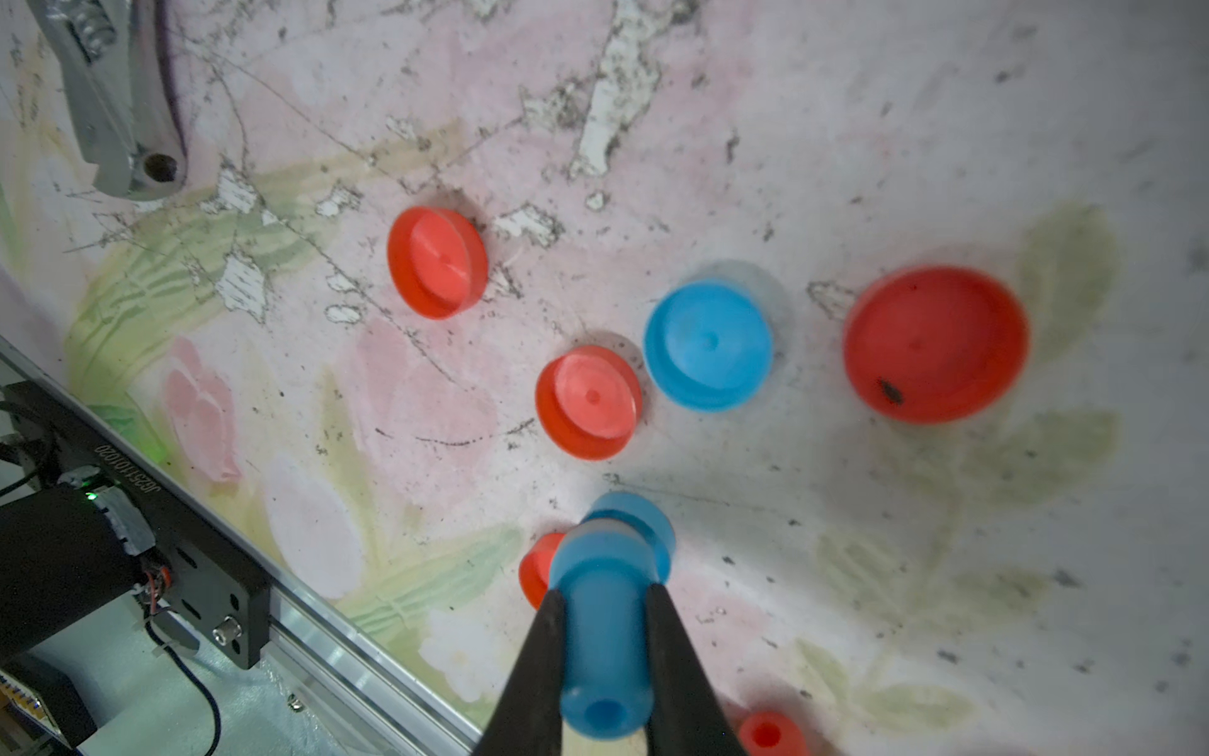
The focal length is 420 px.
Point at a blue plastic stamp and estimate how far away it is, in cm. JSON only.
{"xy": [612, 556], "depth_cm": 9.2}
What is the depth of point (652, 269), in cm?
9.5
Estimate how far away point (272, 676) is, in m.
0.229
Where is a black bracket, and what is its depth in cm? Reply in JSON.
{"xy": [196, 576], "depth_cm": 21.5}
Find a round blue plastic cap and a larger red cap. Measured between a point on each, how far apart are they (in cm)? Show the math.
Round blue plastic cap: at (709, 343), depth: about 9.3 cm
Larger red cap: at (935, 343), depth: about 7.7 cm
Gap across the image: about 3.7 cm
Depth gap = 9.3 - 7.7 = 1.6 cm
Straight-line distance = sqrt(gap across the image^2 + depth gap^2) = sqrt(3.7^2 + 1.6^2) = 4.0 cm
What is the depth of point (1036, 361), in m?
0.074
